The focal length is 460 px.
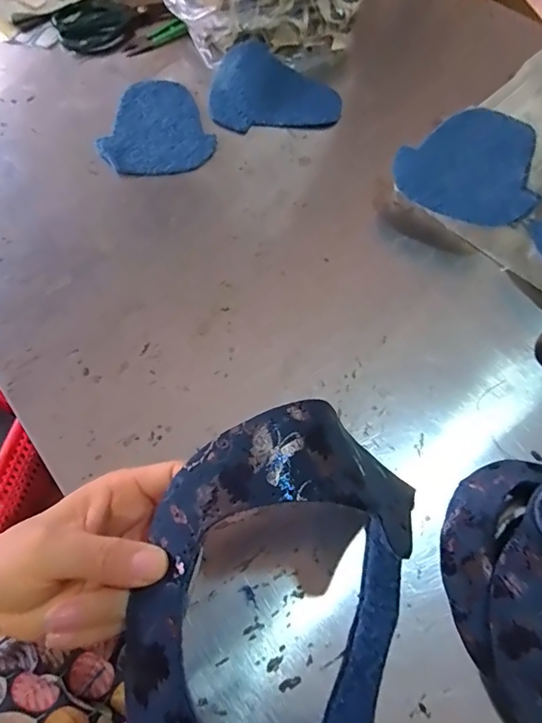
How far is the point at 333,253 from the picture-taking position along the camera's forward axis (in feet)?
1.462

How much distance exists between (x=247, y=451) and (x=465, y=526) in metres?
0.200

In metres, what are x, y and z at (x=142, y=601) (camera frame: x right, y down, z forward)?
(-0.055, 0.102, 0.196)

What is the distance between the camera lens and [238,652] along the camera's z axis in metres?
0.295

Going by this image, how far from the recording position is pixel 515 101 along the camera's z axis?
1.779ft

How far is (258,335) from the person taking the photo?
400 mm

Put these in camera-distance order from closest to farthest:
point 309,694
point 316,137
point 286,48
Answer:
point 309,694, point 316,137, point 286,48

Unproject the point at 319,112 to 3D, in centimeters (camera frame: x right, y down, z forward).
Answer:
(5.6, -29.1, 53.4)

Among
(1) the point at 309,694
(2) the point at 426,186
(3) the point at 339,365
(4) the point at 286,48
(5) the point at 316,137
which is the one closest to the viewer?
(1) the point at 309,694

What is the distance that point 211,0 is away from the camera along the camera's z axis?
1.758ft

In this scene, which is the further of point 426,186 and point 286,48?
point 286,48

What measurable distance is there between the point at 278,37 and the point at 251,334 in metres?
0.425

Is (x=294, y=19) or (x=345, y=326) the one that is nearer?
(x=345, y=326)

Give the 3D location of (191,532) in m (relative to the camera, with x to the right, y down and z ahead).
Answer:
(-0.035, 0.073, 0.197)

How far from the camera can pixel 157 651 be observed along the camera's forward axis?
0.611 ft

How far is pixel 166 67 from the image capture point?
58.8 centimetres

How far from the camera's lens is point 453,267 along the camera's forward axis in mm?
451

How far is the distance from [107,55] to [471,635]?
74.3cm

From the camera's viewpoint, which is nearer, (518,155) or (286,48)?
(518,155)

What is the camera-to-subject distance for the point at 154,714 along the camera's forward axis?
0.179 meters

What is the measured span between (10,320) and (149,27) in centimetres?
48.9

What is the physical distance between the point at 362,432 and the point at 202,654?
187 millimetres

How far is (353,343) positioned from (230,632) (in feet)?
0.773
